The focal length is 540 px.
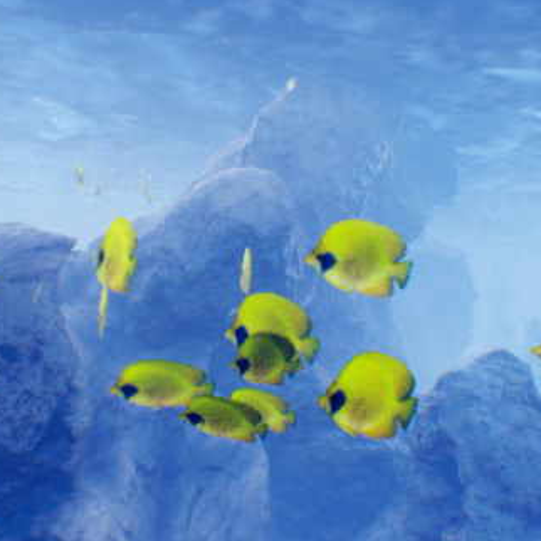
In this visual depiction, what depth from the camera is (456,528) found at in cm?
885

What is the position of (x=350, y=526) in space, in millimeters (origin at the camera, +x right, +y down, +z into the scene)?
(1504, 4977, 12016)

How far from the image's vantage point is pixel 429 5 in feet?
39.9

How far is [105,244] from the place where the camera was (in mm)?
3757

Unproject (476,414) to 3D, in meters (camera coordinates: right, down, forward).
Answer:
(3.33, 2.25, 9.81)

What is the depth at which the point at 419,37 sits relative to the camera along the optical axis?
13726 millimetres

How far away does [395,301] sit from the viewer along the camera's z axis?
33143 millimetres

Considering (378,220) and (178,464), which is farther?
(378,220)

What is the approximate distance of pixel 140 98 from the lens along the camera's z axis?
1939cm

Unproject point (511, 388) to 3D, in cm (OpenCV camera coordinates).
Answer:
(416, 195, 1040)

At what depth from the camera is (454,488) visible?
1003 cm

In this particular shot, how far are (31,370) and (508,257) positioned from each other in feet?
216

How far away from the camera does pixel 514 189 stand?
30432mm

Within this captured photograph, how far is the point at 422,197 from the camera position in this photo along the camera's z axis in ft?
91.2

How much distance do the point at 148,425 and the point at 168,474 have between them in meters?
0.94

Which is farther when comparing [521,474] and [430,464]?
[430,464]

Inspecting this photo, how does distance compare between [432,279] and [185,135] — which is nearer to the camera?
[185,135]

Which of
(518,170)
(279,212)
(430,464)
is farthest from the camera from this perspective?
(518,170)

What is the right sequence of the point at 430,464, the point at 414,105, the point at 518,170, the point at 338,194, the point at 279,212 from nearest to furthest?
the point at 430,464, the point at 279,212, the point at 338,194, the point at 414,105, the point at 518,170

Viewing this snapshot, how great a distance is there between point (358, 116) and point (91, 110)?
11.4 metres

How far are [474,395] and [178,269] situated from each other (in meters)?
5.66

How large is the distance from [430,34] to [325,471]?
419 inches

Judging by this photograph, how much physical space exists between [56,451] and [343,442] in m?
6.03
